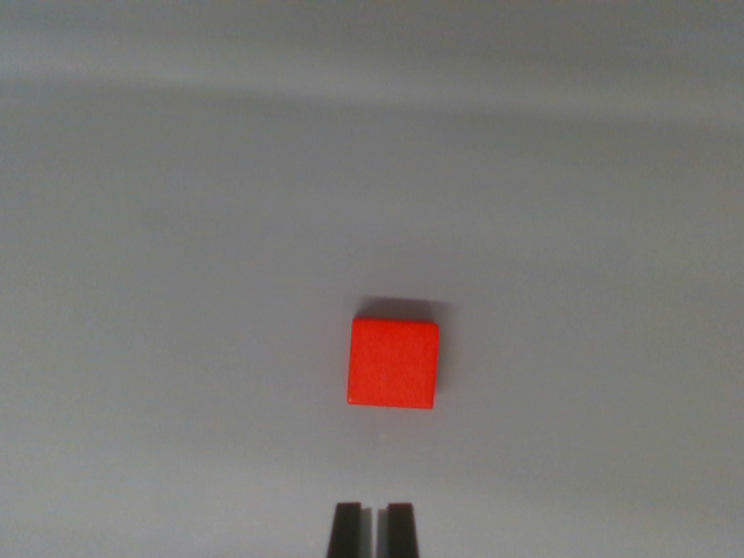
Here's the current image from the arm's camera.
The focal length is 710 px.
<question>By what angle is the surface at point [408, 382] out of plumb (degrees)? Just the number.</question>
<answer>85</answer>
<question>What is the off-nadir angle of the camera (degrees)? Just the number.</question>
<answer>2</answer>
